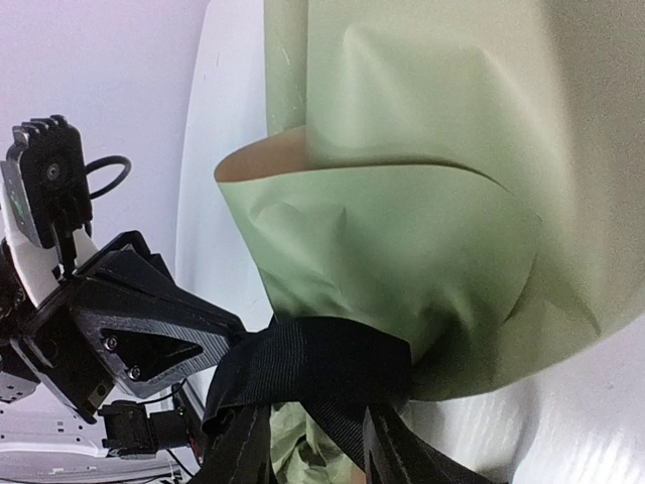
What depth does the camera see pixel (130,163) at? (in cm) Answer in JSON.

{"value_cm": 56.1}

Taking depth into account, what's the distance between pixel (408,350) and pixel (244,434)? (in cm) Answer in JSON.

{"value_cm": 6.2}

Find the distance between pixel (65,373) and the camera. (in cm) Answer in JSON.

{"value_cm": 12.8}

